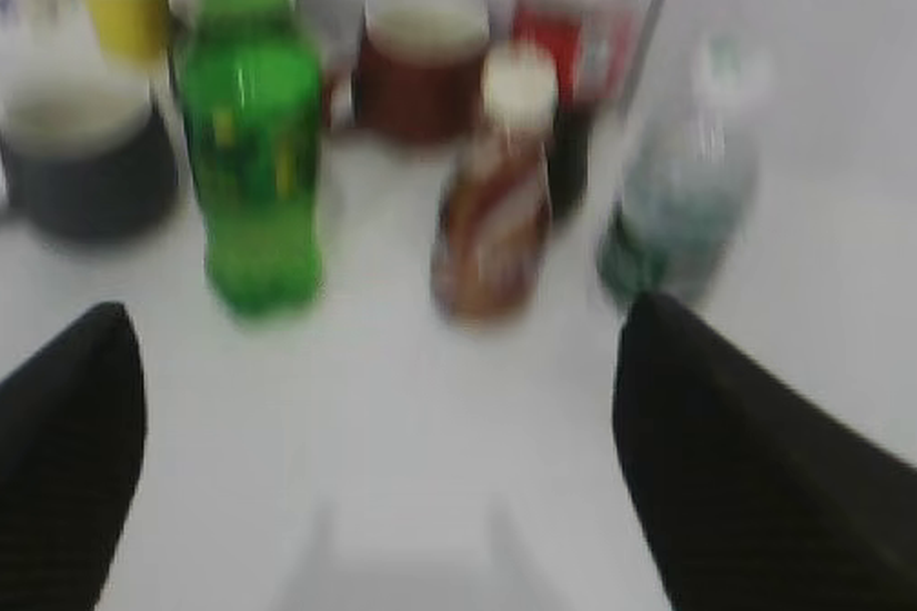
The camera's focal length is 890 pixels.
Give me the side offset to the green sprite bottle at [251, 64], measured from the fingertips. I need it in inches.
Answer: The lateral offset of the green sprite bottle at [251, 64] from the gripper fingertips is 1.5in left.
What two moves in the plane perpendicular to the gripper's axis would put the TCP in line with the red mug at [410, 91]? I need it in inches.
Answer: The alignment correction needed for the red mug at [410, 91] in the gripper's frame is 0.6in right and 2.3in down.
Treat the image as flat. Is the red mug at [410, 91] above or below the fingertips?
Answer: The red mug at [410, 91] appears above the fingertips in the image.
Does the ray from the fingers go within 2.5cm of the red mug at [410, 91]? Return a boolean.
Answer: False
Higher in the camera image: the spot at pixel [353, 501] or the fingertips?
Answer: In the camera image, the fingertips appear higher than the spot at pixel [353, 501].
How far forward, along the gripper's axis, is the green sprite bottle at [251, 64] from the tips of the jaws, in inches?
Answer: The gripper's remaining advance to be level with the green sprite bottle at [251, 64] is 6.3in.
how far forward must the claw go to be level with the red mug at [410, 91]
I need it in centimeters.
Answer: The remaining forward travel before the fingers are even with the red mug at [410, 91] is 29.2cm.
